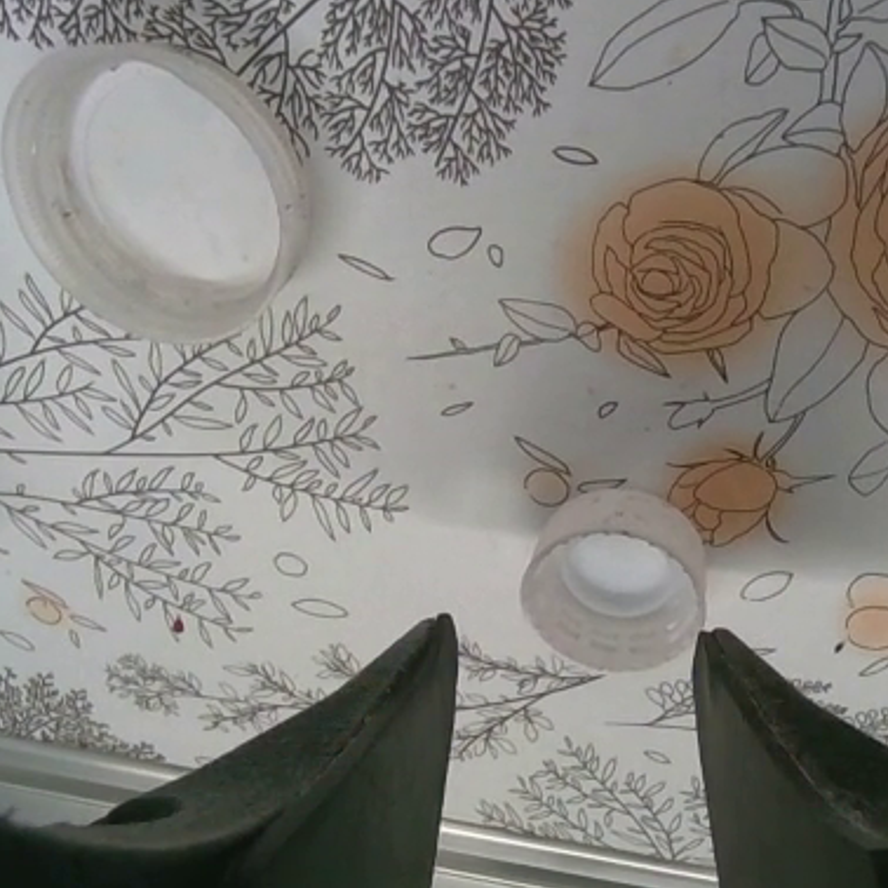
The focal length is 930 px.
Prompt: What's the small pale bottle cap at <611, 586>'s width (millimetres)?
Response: 30 millimetres

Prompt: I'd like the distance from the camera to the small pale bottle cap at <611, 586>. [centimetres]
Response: 15.5 centimetres

